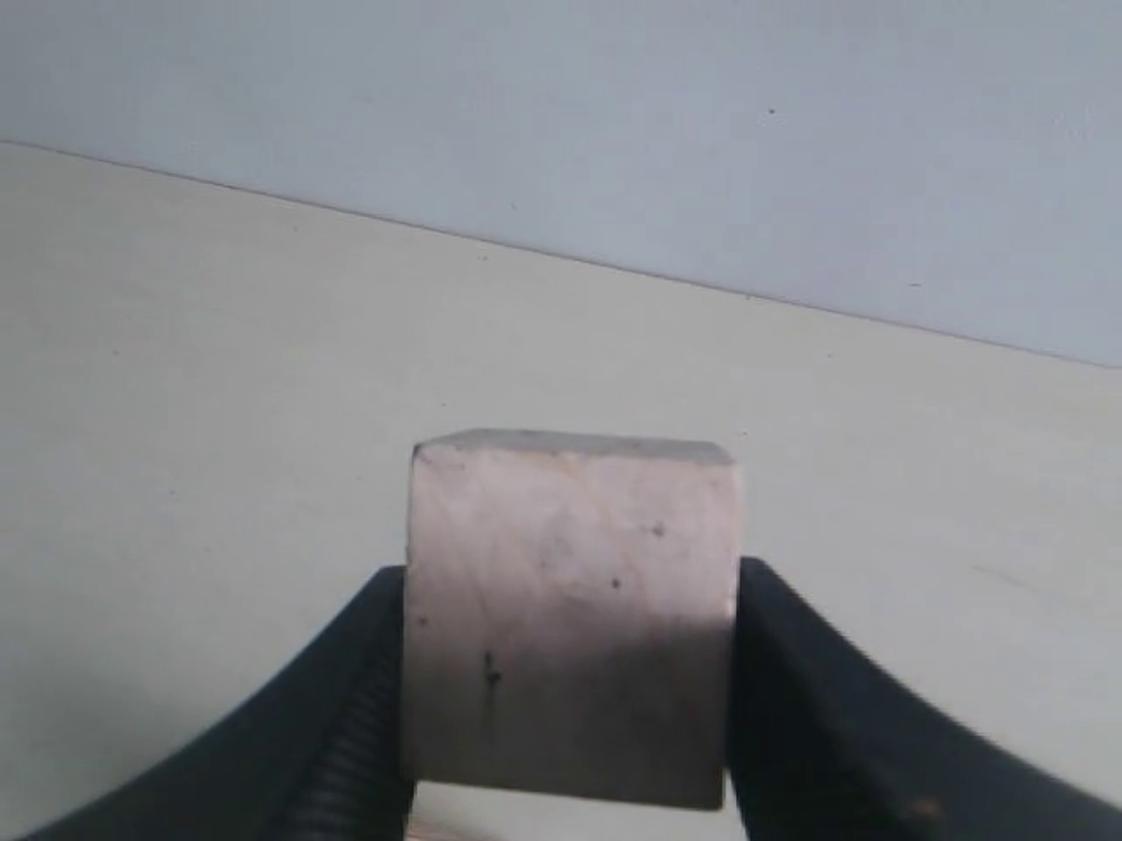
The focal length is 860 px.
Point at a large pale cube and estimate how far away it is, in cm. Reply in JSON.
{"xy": [570, 579], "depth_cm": 9.7}
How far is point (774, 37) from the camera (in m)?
0.387
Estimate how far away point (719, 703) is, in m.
0.097
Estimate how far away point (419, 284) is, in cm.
61.7
